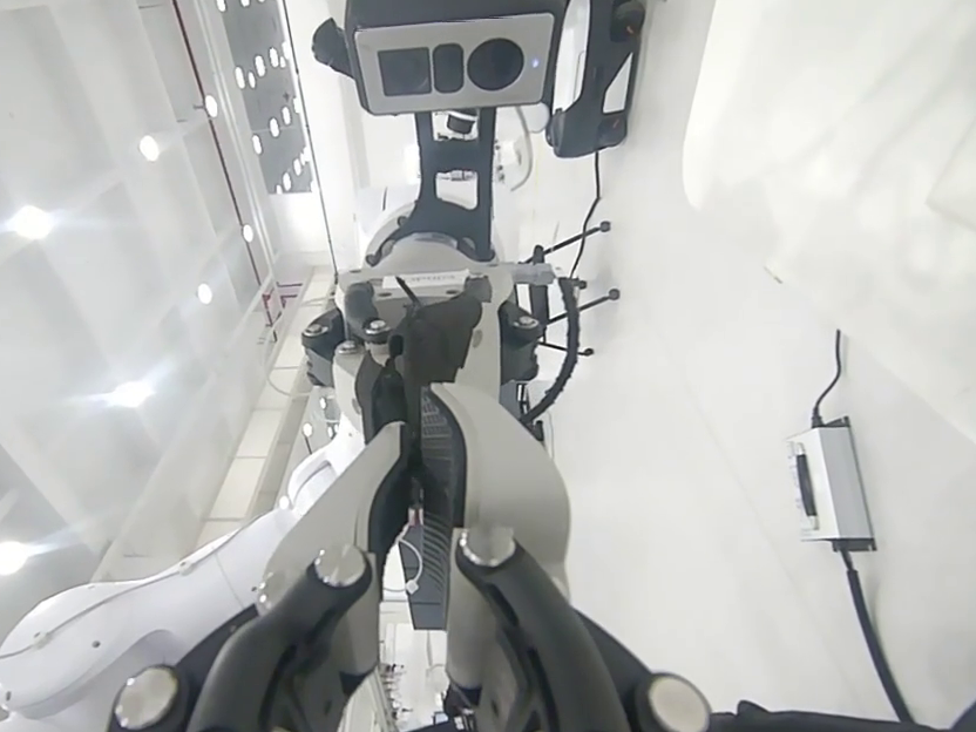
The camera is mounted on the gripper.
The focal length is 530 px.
Question: Actual length of the grey power box near x=828, y=483, please.
Answer: about 9.8 inches

